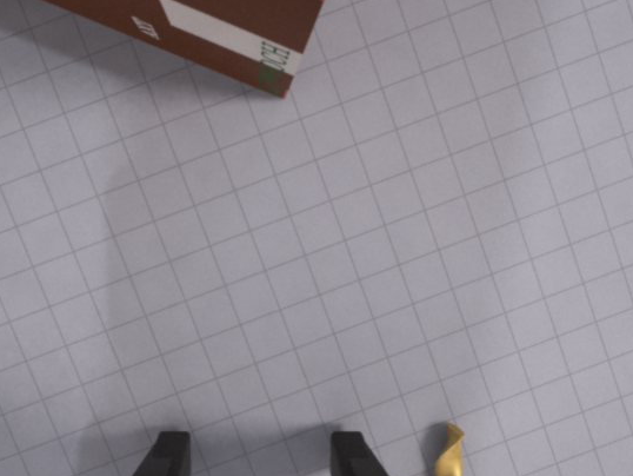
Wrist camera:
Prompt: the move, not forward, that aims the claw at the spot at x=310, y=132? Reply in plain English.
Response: It needs 1.1 cm right and 7.4 cm up.

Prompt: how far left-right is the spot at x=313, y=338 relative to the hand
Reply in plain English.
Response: Just about 1.3 cm right.

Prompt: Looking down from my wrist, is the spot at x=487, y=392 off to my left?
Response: No.

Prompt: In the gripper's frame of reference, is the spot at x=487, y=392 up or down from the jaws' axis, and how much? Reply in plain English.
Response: Roughly 1.2 cm up.

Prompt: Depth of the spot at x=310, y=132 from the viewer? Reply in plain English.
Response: 10.8 cm or so.

